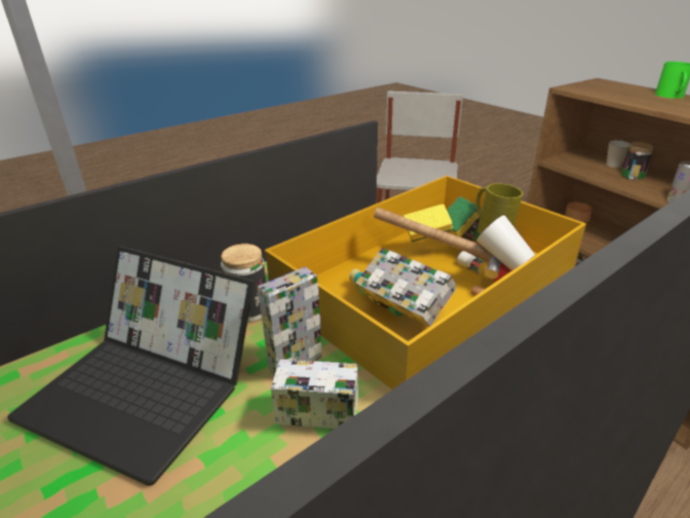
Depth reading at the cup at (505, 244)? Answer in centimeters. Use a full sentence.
The distance between the camera and the cup at (505, 244) comes out to 98.8cm.
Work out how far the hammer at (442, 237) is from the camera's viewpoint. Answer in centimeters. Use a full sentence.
Measured from the camera, the hammer at (442, 237) is 106.6cm away.
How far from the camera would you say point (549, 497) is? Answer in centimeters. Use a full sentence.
From the viewpoint of this photo, point (549, 497) is 46.5cm away.
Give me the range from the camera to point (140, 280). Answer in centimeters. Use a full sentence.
The distance between the lens and point (140, 280) is 91.2cm.
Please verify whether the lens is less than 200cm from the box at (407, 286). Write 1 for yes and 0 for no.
1
